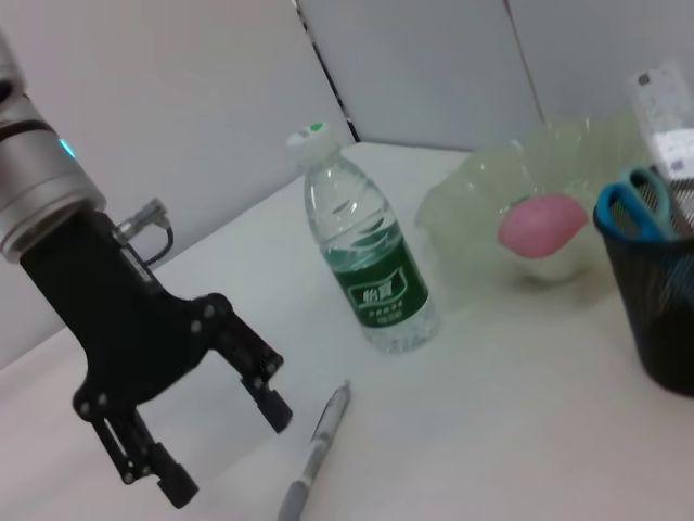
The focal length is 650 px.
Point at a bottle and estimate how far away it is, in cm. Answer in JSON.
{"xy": [370, 264], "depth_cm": 45.3}
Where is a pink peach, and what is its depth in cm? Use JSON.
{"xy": [541, 226], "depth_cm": 46.3}
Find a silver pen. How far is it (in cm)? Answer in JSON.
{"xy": [317, 447], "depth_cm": 43.4}
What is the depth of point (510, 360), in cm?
43.8
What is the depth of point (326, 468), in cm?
42.4
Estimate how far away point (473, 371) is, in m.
0.443
